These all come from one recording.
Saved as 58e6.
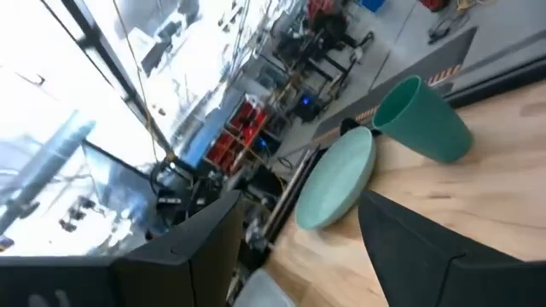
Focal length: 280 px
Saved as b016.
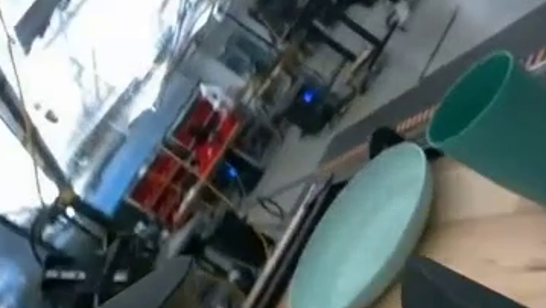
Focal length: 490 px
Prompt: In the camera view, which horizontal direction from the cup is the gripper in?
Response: left

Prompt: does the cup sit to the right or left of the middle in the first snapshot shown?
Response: right

